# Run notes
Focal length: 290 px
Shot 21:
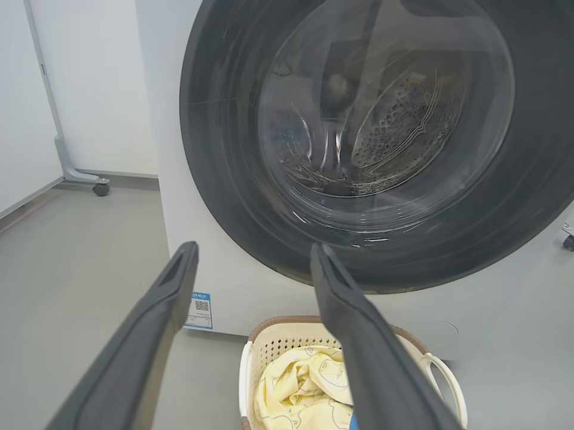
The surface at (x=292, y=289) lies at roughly 50.4 cm from the camera.
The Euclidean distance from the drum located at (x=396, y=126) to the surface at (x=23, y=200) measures 113.7 cm.
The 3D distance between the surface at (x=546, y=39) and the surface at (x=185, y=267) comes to 38.9 cm.
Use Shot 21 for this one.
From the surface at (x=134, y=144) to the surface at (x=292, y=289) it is 89.0 cm.
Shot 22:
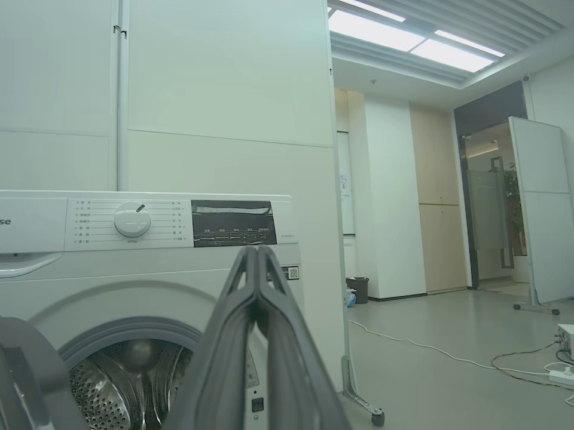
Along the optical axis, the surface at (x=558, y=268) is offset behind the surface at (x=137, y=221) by 278.9 cm.
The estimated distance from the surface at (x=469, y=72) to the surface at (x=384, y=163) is 143.3 cm.
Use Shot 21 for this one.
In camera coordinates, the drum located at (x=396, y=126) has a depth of 40.2 cm.
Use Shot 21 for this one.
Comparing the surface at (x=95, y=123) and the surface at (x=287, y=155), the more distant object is the surface at (x=95, y=123).
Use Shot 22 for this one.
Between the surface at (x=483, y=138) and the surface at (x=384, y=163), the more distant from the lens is the surface at (x=483, y=138).
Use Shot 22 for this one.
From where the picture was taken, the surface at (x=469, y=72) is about 348.2 cm away.
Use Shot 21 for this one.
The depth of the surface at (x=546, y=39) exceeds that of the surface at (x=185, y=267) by 20.4 cm.
